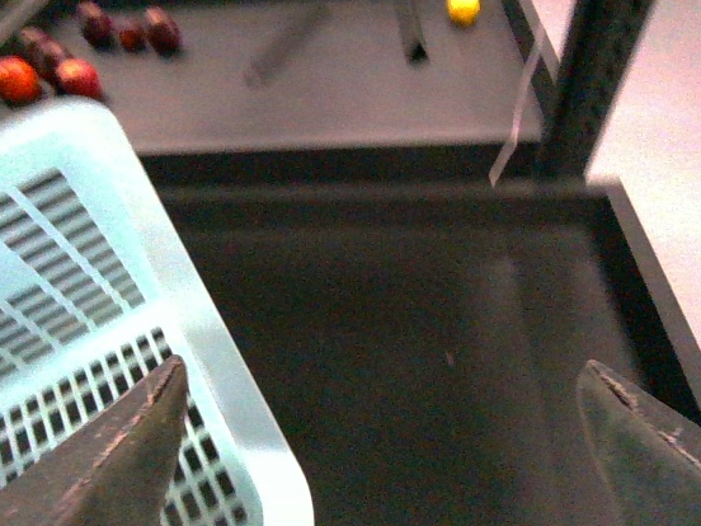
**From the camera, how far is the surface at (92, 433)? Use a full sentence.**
Looking through the camera, the surface at (92, 433) is about 0.072 m away.

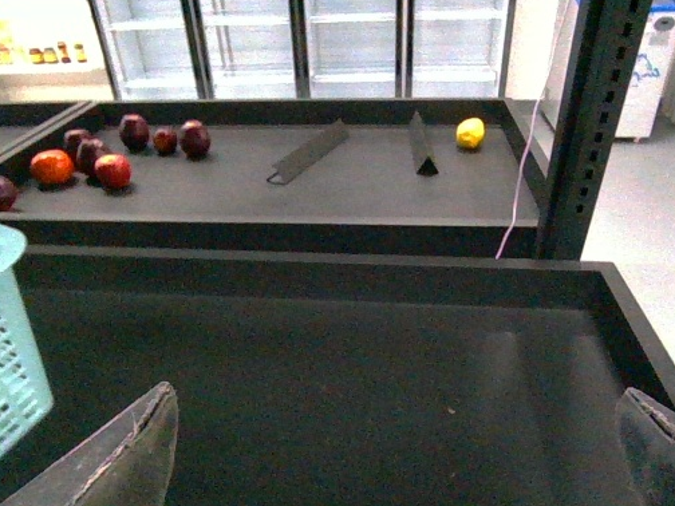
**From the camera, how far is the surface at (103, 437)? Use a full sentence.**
Looking through the camera, the surface at (103, 437) is about 0.079 m away.

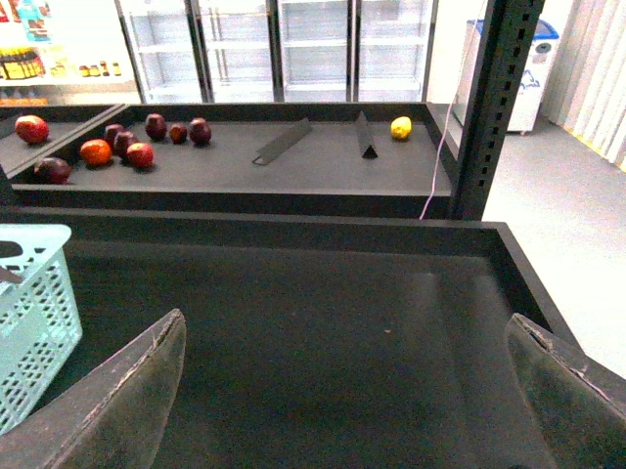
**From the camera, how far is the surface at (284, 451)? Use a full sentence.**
Looking through the camera, the surface at (284, 451) is about 0.475 m away.

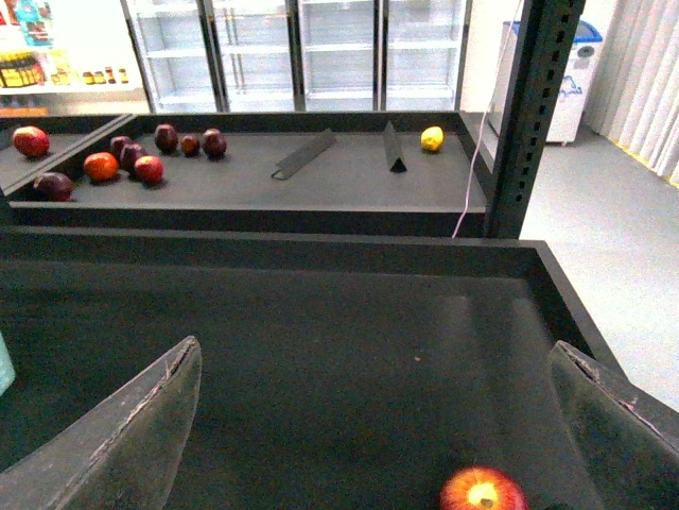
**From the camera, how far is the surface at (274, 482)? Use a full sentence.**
Looking through the camera, the surface at (274, 482) is about 0.485 m away.

